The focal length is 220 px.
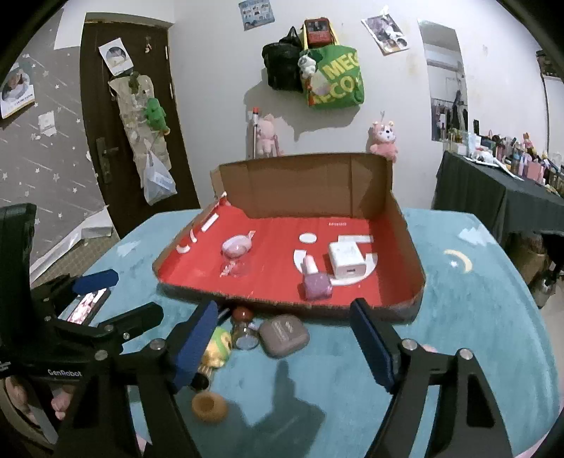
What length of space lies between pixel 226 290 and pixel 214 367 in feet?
0.412

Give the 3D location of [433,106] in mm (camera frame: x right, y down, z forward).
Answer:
(934, -856, 881)

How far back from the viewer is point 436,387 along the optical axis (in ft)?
0.465

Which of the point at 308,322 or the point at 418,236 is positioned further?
the point at 418,236

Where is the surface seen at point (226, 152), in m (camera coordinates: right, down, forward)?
(-0.404, -0.669, 1.425)

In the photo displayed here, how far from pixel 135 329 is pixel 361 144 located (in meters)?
1.398

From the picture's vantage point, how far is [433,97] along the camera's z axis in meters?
0.847

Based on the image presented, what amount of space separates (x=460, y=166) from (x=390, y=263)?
42.87 inches

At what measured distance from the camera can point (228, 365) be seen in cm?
21.1

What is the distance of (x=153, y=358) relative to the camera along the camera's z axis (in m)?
0.061

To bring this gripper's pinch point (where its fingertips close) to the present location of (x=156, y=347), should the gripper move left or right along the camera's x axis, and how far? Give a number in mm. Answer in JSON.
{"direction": "left", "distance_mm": 50}

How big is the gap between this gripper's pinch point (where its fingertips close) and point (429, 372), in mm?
92

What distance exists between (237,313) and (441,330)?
0.843 feet

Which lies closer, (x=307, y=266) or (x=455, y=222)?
(x=307, y=266)

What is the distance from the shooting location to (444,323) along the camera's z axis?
0.662 feet

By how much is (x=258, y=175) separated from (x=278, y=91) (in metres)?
1.045

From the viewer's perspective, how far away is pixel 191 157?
1509 mm

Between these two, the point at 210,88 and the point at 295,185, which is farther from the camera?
the point at 210,88

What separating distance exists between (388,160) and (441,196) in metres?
1.186

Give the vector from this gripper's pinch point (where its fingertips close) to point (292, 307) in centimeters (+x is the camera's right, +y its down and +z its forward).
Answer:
(1.0, 3.3, 10.2)

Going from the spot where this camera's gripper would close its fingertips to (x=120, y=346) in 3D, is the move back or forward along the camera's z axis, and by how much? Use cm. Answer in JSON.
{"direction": "back", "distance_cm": 3.6}

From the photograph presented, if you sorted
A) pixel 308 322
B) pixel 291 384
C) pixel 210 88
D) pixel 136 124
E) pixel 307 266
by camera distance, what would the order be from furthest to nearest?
pixel 210 88, pixel 136 124, pixel 307 266, pixel 308 322, pixel 291 384

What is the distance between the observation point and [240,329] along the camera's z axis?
227mm

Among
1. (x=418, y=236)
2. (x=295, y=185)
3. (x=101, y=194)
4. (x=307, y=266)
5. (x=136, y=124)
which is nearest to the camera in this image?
(x=307, y=266)

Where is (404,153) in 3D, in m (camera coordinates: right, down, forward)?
(0.772, -0.576, 1.126)

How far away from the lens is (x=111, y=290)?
1.113 ft

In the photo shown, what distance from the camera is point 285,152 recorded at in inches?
52.49
